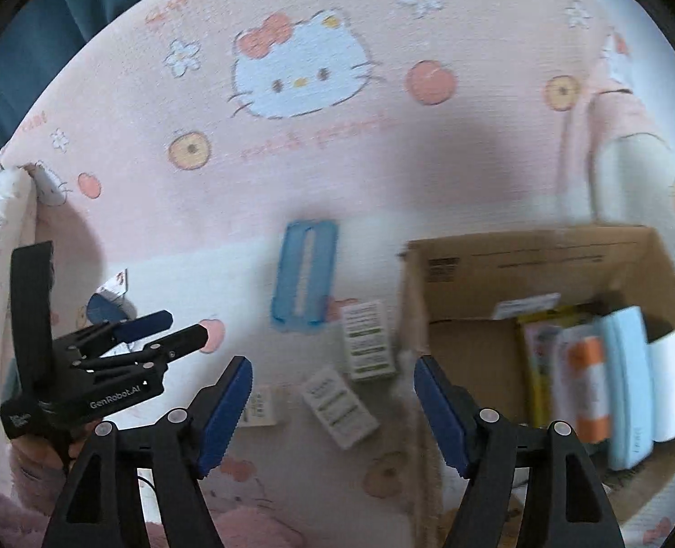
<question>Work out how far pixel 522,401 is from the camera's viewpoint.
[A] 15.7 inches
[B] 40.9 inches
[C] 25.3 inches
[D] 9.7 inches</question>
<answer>[D]</answer>
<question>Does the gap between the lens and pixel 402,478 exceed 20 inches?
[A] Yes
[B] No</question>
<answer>[B]</answer>
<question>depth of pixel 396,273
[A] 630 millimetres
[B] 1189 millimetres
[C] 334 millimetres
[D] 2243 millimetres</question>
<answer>[C]</answer>
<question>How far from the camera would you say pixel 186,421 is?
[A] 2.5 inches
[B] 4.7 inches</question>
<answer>[A]</answer>
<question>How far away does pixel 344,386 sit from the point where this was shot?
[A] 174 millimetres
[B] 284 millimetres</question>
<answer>[B]</answer>
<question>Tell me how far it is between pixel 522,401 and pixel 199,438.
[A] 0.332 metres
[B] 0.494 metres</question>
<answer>[A]</answer>
